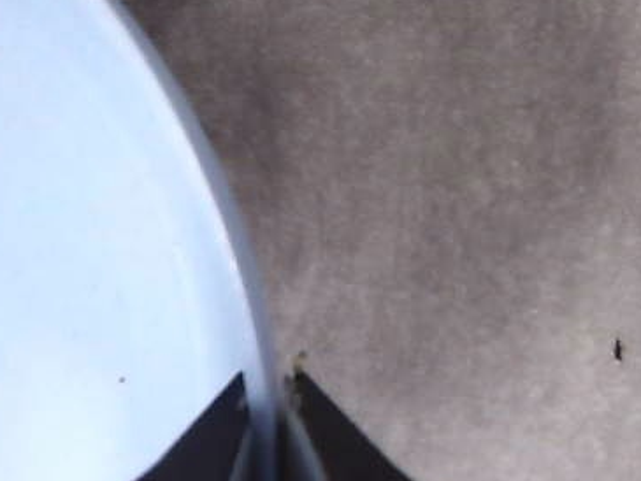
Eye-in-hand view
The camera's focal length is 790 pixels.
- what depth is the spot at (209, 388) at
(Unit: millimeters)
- about 149mm
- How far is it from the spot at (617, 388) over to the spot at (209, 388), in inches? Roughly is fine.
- about 5in
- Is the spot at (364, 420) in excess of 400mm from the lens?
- no
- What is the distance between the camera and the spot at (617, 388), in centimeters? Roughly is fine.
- about 23cm
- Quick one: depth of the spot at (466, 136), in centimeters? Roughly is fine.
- about 24cm
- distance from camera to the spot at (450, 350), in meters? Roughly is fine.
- about 0.24m
